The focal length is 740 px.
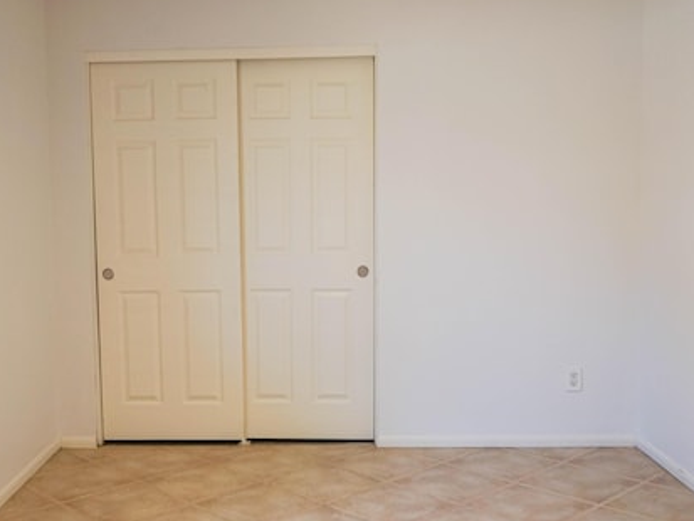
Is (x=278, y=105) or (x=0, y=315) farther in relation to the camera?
(x=278, y=105)

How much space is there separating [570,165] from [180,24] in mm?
2129

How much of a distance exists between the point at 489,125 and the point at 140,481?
8.12 ft

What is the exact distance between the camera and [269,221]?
393cm

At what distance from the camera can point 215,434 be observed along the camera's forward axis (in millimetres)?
3955

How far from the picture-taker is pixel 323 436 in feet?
13.1

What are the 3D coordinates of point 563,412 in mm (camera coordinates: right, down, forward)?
(1131, 800, 4000)

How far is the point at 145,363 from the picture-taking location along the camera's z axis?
3.93 m

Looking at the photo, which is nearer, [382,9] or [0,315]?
[0,315]

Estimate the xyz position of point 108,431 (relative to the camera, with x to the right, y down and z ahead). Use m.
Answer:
(-1.31, 0.93, 3.93)

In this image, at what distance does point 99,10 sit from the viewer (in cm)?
372

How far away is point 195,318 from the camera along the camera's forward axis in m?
3.92

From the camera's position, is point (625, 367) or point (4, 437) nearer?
point (4, 437)

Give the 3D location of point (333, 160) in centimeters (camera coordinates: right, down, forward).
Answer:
(-8, -53, 392)

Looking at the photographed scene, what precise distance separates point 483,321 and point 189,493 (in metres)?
1.73

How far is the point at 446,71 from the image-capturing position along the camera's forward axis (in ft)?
12.6

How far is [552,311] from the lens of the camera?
12.9 ft

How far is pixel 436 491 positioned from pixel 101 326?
1.93 meters

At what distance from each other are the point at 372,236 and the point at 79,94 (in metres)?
1.71

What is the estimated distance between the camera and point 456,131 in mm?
3856

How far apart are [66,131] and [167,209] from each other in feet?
2.18
